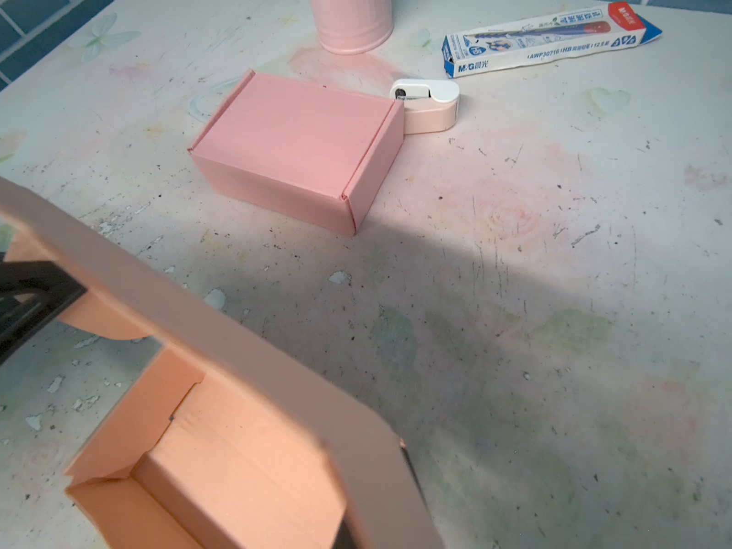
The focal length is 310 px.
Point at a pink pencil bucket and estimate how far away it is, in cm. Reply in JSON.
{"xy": [353, 24], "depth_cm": 33.6}
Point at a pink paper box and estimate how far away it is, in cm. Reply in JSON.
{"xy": [296, 147], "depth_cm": 24.6}
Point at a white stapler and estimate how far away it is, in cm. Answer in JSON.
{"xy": [430, 98], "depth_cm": 27.8}
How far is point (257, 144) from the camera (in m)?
0.252
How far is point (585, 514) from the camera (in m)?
0.167
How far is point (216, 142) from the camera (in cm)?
25.8
